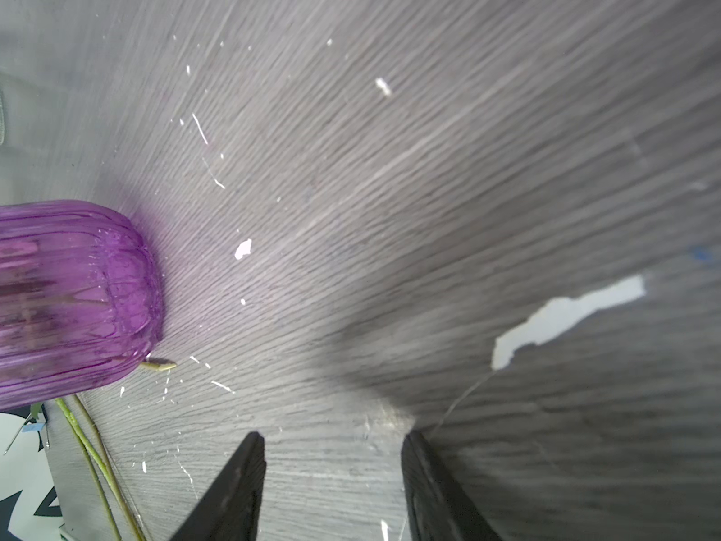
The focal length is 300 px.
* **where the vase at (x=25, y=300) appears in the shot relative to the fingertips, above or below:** above
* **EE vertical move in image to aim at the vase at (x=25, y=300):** up
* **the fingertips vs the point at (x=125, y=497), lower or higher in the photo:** higher
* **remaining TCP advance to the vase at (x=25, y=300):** 6 cm
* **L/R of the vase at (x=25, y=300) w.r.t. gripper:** left
